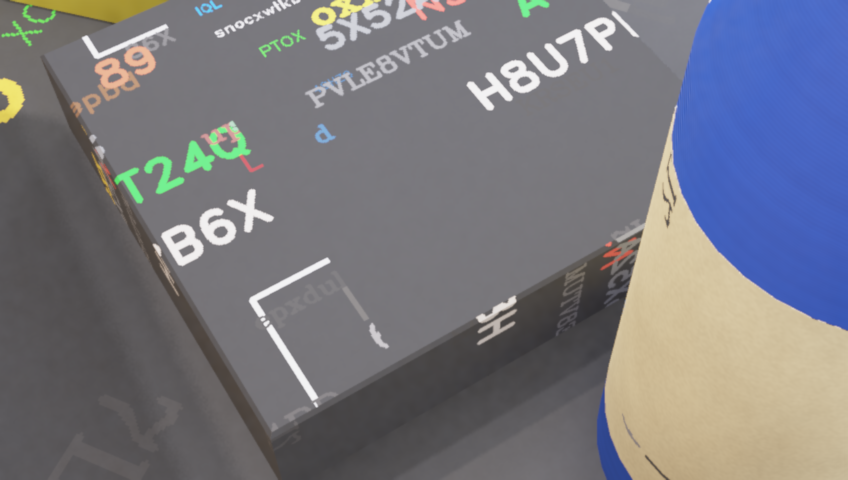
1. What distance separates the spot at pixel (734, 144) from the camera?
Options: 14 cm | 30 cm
14 cm
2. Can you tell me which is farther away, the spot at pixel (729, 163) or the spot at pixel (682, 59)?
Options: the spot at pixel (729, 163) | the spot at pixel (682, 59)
the spot at pixel (682, 59)
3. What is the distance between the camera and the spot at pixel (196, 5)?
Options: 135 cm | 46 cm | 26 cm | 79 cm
26 cm
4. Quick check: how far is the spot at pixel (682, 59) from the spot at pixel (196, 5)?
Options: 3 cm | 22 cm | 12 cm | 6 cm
12 cm
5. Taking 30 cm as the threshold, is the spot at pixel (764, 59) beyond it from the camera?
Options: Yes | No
No
